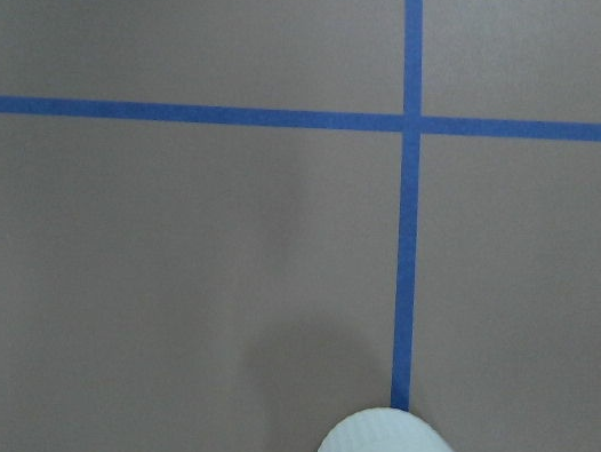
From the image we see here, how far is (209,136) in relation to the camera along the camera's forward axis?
11.58 inches

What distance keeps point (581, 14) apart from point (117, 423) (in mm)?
343

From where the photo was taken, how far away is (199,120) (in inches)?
11.60

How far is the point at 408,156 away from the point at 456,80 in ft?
0.167

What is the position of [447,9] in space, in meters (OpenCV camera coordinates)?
(0.083, -0.123, 0.300)

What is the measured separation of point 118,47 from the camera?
0.972ft

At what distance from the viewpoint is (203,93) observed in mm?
295

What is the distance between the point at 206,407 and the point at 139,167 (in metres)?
0.136

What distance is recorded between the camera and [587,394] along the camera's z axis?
0.288 meters

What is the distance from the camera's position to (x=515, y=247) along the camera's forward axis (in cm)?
29.2

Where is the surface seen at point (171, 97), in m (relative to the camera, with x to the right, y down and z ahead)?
(-0.073, -0.073, 0.295)

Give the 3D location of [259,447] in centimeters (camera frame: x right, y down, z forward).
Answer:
(-2.2, 11.8, 28.5)

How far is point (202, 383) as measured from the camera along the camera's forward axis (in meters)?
0.286

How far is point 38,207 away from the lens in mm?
291

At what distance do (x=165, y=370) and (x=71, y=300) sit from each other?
0.064m

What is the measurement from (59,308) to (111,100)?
0.119 metres

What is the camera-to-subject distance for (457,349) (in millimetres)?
289

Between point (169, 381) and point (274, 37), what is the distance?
0.655ft
